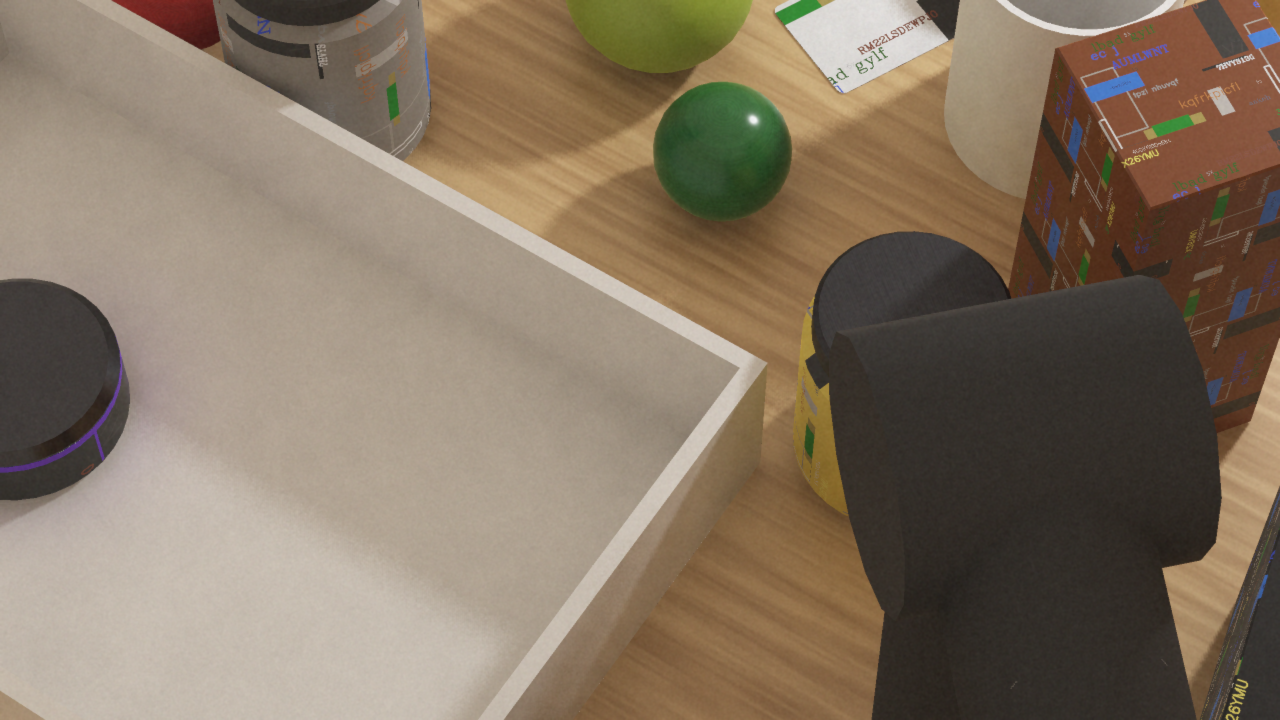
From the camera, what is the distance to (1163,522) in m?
0.639

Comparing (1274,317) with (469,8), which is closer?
(1274,317)

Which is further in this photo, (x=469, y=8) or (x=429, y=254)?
(x=469, y=8)

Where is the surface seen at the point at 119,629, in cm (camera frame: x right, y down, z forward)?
(-19.7, 10.2, 114.3)

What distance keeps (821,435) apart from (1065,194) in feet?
0.427

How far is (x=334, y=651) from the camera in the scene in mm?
1138

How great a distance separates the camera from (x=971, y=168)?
4.119 feet

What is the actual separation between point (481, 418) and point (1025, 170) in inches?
9.68

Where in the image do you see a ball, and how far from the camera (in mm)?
(722, 151), 1199 mm

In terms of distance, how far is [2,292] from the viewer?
1.180 metres

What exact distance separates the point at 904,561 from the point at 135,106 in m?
0.691

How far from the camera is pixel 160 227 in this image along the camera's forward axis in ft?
4.061

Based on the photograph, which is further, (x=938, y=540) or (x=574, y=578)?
(x=574, y=578)

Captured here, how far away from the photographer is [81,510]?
1169 mm

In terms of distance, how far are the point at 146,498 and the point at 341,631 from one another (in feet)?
0.320

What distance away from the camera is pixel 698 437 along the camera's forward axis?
110.4 centimetres

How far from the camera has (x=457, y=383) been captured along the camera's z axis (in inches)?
47.22

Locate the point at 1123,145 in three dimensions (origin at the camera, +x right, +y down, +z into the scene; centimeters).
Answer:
(16.5, -7.3, 103.1)
